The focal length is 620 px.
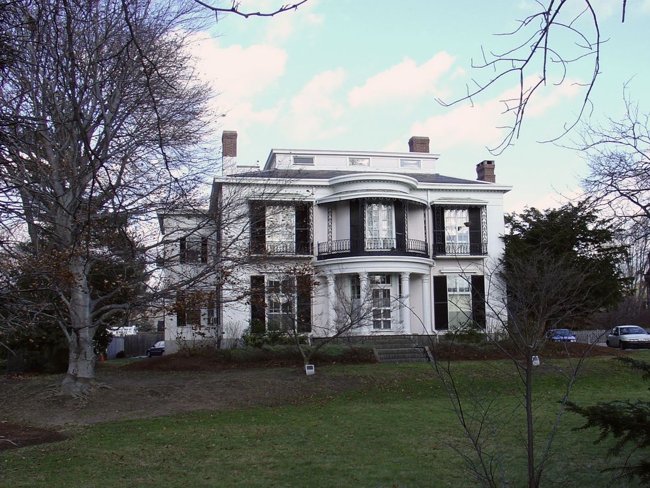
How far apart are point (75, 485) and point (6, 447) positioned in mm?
3871

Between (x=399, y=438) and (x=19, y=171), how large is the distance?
306 inches

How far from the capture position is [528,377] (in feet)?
17.3

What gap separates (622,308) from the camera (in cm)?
2928

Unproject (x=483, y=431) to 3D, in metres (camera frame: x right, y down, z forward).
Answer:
(2.91, 3.44, 11.36)

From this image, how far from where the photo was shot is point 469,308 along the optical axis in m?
28.9

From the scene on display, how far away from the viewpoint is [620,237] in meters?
8.66

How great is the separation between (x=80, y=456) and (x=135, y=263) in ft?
18.1

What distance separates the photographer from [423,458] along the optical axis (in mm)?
9500

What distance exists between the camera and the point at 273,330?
2451 centimetres

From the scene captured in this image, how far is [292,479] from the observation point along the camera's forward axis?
850cm

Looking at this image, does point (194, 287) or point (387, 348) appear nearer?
point (194, 287)

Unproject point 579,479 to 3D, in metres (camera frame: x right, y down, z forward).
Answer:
(3.35, 3.11, 8.16)

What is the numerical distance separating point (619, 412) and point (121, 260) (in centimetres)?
1360

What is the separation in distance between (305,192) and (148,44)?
15899 millimetres

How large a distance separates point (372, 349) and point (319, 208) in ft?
26.4

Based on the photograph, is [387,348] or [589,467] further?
[387,348]

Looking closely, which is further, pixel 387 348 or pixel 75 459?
pixel 387 348

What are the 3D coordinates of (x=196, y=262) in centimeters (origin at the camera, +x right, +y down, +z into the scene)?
(-391, 56, 1881)

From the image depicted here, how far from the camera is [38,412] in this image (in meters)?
14.9

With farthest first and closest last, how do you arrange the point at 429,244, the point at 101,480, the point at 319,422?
the point at 429,244 → the point at 319,422 → the point at 101,480

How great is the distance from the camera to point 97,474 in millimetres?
9185

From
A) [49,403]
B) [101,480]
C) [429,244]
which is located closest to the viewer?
[101,480]
